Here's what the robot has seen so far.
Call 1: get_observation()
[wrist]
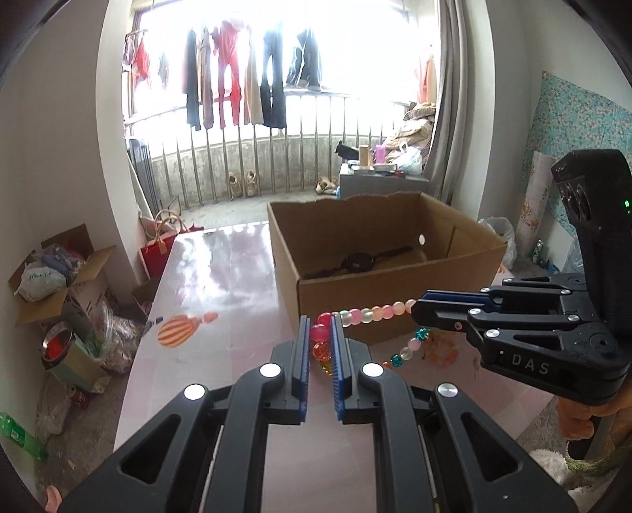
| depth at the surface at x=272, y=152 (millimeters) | 1903 |
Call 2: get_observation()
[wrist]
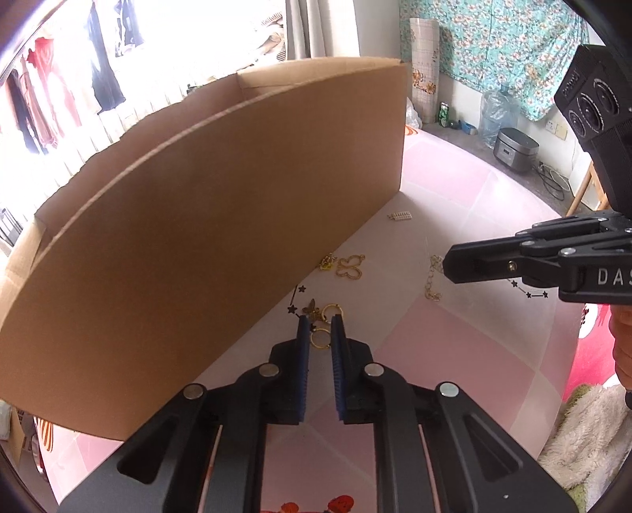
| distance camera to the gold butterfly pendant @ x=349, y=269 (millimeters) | 151 |
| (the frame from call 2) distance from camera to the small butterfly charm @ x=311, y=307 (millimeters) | 138 |
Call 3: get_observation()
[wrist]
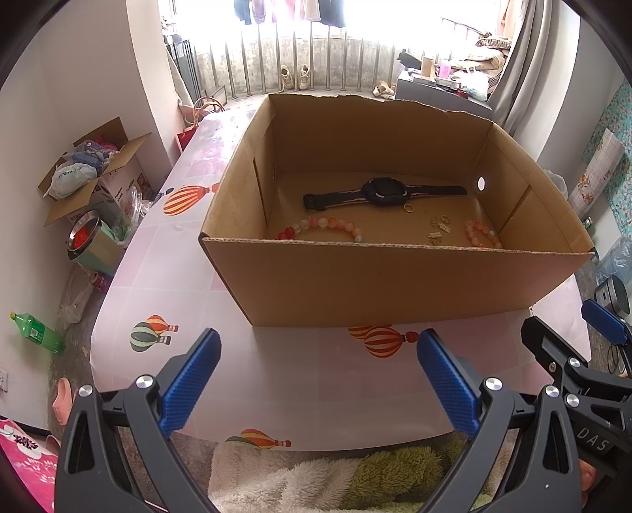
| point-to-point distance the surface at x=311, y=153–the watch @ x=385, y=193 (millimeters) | 107 |
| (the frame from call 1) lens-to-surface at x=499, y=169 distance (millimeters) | 1106 |
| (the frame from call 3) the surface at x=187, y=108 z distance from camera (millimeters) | 845 |
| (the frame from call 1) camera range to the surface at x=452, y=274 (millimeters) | 223 |
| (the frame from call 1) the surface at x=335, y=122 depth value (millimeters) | 1893 |
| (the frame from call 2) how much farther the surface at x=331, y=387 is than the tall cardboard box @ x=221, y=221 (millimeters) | 28 |
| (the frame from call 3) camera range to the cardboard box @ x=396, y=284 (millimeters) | 135 |
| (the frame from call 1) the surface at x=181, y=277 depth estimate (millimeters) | 357 |
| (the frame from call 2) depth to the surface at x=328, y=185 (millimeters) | 117 |
